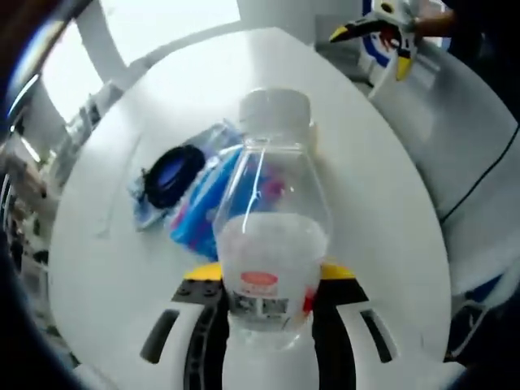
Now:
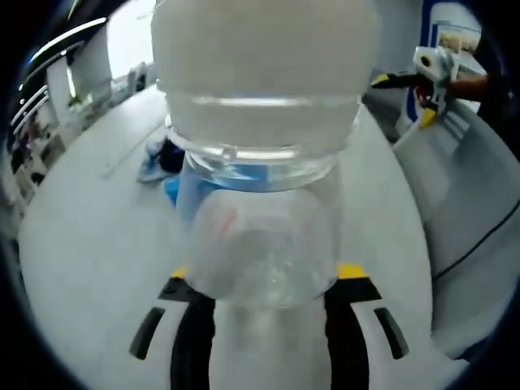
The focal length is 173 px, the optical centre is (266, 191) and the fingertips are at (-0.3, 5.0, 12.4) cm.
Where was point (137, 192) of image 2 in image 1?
[142, 242]
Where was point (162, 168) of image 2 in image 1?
[156, 207]
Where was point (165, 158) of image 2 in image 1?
[153, 194]
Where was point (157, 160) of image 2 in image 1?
[146, 200]
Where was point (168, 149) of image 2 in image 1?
[153, 182]
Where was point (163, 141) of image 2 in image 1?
[142, 177]
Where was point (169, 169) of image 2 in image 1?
[164, 205]
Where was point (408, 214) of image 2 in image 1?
[402, 164]
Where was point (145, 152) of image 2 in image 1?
[131, 196]
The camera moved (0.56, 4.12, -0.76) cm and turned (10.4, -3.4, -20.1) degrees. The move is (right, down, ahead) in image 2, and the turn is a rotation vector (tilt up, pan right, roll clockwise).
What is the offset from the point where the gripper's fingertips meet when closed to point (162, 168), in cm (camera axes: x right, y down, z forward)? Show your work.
Match in image 1: (156, 207)
Lens distortion: large, but it has little effect on this depth
Corrected for the turn = (156, 207) rotated by (-10.4, 3.4, 20.1) degrees = (164, 201)
Parallax in y = 201 − 168 = 33 px
Pixels from centre = 201 − 191 = 10 px
Depth = (focal length × move down − pixels from centre × move ahead) / parallax = (173 × 4.12 − 10 × (-0.76)) / 33 = (712.76 − (-7.6)) / 33 = 720.36 / 33 = 21.8 cm
Right of the camera ≈ -15.2 cm
Down from the camera ≈ -3.4 cm
From the fingertips = (right, down, depth) − fingertips = (-15.2, -3.4, 21.8) − (-0.3, 5.0, 12.4) = (-14.9, -8.4, 9.4) cm
Is that point where the fingertips would close? no
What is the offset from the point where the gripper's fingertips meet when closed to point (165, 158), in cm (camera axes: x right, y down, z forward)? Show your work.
Match in image 1: (153, 194)
Lens distortion: large, but it has little effect on this depth
Corrected for the turn = (153, 194) rotated by (-10.4, 3.4, 20.1) degrees = (167, 188)
Parallax in y = 188 − 158 = 30 px
Pixels from centre = 188 − 191 = -3 px
Depth = (focal length × move down − pixels from centre × move ahead) / parallax = (173 × 4.12 − (-3) × (-0.76)) / 30 = (712.76 − 2.28) / 30 = 710.48 / 30 = 23.7 cm
Right of the camera ≈ -16.2 cm
Down from the camera ≈ -5.4 cm
From the fingertips = (right, down, depth) − fingertips = (-16.2, -5.4, 23.7) − (-0.3, 5.0, 12.4) = (-15.9, -10.4, 11.3) cm
Is that point where the fingertips would close? no
